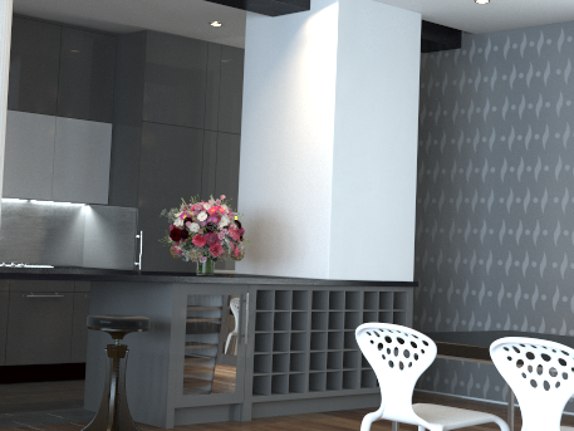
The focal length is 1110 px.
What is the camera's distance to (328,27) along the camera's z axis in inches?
315

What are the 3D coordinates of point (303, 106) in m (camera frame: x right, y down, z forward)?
(0.12, -0.80, 8.12)

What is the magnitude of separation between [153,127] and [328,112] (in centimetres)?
221

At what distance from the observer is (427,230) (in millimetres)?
9566

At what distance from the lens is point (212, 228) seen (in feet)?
24.2

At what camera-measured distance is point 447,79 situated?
9.49 meters

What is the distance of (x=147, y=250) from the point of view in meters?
9.57

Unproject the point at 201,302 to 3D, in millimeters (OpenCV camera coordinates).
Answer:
(-545, 549, 7118)

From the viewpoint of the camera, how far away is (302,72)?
8158 millimetres

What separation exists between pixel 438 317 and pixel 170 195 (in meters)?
2.53

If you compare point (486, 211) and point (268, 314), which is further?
point (486, 211)

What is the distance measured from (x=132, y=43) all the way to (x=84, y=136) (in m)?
0.92

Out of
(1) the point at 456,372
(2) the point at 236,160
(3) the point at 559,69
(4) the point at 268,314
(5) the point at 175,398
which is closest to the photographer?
(5) the point at 175,398

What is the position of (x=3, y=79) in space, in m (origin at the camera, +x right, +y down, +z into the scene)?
(-1.68, -0.80, 6.51)

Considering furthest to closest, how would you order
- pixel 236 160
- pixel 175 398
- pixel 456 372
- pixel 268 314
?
1. pixel 236 160
2. pixel 456 372
3. pixel 268 314
4. pixel 175 398

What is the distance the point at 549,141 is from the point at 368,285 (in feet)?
6.27

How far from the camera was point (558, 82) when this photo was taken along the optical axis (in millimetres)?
8711

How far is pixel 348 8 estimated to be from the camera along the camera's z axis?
26.3ft

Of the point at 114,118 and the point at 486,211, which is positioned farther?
the point at 114,118

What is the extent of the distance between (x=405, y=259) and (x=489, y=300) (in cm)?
104

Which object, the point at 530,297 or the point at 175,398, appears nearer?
the point at 175,398

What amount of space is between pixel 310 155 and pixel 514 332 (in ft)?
7.89

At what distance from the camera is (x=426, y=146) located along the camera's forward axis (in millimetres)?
9618
